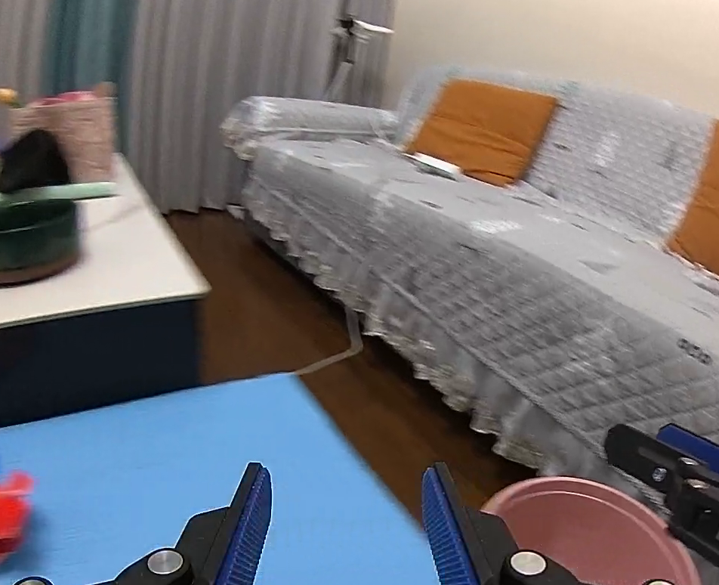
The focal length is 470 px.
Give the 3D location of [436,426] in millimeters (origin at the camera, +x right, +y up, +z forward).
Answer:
(162, -278, 937)

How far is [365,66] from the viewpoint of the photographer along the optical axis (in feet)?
7.527

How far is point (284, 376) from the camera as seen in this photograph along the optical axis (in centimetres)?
48.4

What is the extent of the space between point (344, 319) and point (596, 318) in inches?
31.93

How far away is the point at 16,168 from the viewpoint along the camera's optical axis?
0.606 m

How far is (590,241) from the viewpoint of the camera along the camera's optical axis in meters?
0.870

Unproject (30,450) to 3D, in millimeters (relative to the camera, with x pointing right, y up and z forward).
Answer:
(-283, -124, 308)

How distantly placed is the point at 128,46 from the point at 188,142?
0.575m

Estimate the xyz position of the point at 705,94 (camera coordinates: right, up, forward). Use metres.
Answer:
(0.999, 0.621, 0.988)

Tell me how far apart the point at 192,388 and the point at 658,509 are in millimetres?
644

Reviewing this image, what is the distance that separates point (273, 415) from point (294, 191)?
1097 mm

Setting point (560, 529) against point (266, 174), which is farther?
point (266, 174)

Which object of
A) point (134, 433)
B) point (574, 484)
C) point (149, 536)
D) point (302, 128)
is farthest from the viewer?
point (302, 128)

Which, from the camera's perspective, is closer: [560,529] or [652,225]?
[560,529]

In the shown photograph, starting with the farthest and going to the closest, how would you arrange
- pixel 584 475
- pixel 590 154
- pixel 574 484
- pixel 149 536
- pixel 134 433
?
pixel 590 154 → pixel 584 475 → pixel 574 484 → pixel 134 433 → pixel 149 536

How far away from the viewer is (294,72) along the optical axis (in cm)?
221.1

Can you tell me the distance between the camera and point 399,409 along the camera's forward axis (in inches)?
38.47

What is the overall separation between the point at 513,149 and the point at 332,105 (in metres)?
0.821

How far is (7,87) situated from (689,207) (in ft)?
8.144

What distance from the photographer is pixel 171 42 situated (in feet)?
5.909

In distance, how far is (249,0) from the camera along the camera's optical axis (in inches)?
75.00

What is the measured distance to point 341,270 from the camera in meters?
1.203

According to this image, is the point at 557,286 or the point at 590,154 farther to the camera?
the point at 590,154
